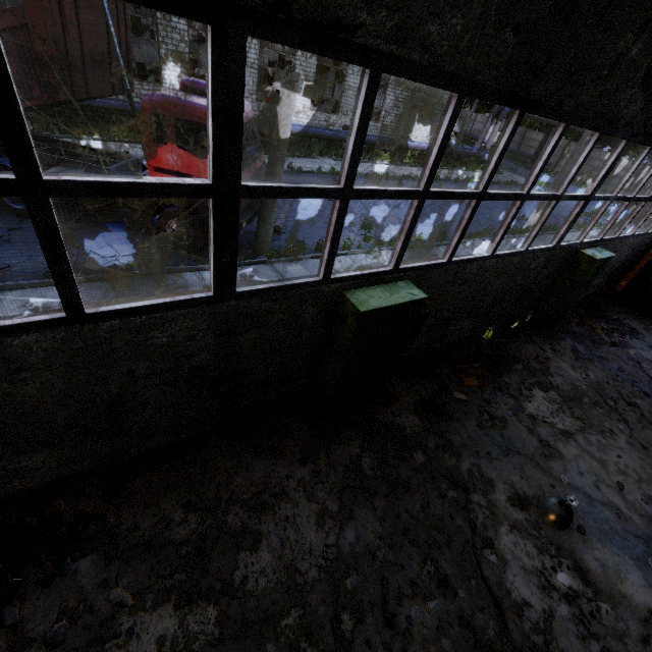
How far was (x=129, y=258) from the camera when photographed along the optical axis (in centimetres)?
863

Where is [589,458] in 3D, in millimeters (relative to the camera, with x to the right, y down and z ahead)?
(5222, 2636, 6465)

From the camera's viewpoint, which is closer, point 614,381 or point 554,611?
point 554,611

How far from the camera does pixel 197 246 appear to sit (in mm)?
9125

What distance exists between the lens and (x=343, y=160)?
3.50 m

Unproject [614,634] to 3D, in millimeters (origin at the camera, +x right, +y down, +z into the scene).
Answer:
(3779, 4032, 4266)

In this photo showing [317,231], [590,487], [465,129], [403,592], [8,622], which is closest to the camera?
[8,622]

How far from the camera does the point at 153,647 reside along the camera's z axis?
3340 mm

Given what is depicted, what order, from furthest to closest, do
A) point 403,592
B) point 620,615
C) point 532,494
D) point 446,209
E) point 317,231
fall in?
point 446,209 > point 317,231 > point 532,494 > point 620,615 > point 403,592

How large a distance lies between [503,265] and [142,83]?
2383cm

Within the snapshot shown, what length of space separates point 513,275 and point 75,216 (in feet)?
39.6

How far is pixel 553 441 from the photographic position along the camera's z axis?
6.62 m

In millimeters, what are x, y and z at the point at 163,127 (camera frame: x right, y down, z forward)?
(-8910, -10865, 17875)

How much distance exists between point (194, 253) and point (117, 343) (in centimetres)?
680

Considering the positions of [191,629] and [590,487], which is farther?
[590,487]

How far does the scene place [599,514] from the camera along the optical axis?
5.56 m

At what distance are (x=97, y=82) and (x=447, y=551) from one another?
12.2 metres

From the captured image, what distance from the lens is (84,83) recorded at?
7.55 m

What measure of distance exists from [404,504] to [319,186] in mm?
4672

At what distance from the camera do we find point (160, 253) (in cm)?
912

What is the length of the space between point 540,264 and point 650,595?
6.29 m

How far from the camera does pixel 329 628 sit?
3.73 m
